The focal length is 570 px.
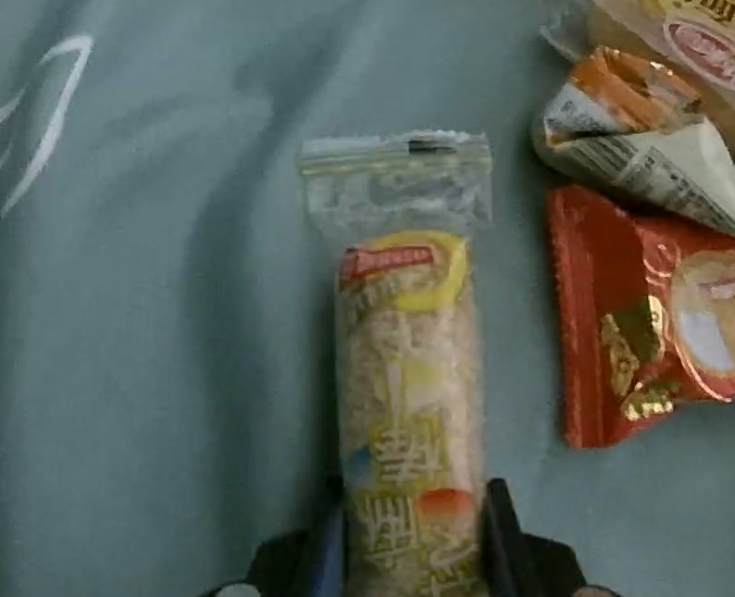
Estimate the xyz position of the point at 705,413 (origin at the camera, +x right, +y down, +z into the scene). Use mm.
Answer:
(92, 30, 133)

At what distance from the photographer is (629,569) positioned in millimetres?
122

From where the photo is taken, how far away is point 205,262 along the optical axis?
0.129 m

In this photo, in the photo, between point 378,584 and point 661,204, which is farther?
point 661,204

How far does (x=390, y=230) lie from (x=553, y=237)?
41 millimetres

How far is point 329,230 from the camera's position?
131 millimetres

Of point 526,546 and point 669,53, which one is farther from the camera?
point 669,53

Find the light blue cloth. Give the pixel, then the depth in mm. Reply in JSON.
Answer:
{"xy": [89, 334], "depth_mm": 115}

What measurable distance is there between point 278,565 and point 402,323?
5.1 cm

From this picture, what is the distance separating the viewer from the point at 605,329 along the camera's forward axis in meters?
0.125

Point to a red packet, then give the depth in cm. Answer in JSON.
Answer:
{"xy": [683, 326], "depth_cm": 11.6}

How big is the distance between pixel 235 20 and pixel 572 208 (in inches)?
4.14

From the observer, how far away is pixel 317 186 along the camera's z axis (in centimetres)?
13.4

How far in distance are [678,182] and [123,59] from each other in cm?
13.6

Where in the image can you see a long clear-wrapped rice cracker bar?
(408, 399)

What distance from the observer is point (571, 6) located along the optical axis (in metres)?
0.145

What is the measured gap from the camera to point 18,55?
0.116m

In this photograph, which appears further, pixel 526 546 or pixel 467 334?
pixel 467 334

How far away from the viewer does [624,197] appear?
0.417 ft

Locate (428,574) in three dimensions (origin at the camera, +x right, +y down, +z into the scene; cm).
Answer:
(1.1, 5.0, 9.6)
